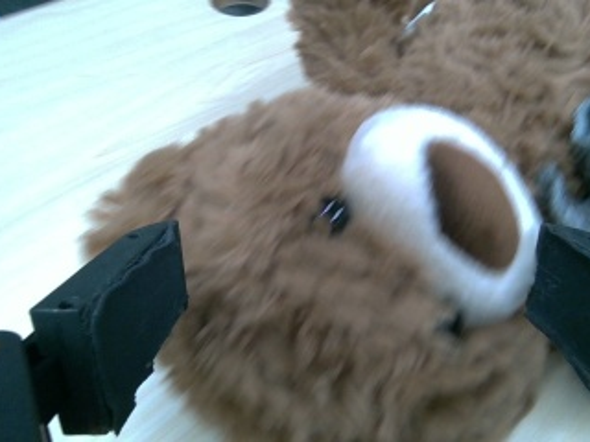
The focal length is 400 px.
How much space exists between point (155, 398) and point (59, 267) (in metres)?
0.084

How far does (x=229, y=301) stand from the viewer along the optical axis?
0.399ft

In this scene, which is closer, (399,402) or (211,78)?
(399,402)

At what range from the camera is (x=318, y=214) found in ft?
0.461

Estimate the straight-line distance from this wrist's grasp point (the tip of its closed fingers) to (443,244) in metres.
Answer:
0.034

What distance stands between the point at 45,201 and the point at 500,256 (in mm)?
229

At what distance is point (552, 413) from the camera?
0.168m

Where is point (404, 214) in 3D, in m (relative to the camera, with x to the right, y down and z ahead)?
(0.038, -0.002, 0.136)

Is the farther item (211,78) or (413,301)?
(211,78)

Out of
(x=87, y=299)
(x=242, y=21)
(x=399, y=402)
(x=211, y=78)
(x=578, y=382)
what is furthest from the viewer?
(x=242, y=21)

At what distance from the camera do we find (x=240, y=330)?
119 mm

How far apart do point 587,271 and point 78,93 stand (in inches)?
11.82

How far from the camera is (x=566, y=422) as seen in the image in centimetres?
16.6

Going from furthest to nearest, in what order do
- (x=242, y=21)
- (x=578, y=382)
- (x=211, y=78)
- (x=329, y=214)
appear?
(x=242, y=21)
(x=211, y=78)
(x=578, y=382)
(x=329, y=214)

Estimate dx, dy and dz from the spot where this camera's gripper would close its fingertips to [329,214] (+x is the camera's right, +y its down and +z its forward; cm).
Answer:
(-0.5, -1.0, 2.7)

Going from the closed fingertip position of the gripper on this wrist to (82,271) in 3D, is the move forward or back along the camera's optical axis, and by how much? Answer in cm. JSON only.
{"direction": "back", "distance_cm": 3.5}

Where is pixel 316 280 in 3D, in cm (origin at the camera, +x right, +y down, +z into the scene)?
(0.7, 1.9, 12.6)

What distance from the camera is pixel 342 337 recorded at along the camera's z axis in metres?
0.117

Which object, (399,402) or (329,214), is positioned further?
(329,214)

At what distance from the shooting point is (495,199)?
12.8 cm

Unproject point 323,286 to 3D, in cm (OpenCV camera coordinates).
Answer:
(0.9, 2.0, 12.5)

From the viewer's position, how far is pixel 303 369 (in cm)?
11.8

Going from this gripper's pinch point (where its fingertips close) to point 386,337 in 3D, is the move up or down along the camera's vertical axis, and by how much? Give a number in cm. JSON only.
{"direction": "down", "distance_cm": 2.7}

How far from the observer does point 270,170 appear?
0.158 metres

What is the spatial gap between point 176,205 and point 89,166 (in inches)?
4.62

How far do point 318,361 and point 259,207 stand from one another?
5.8cm

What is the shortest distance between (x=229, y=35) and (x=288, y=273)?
24.6 centimetres
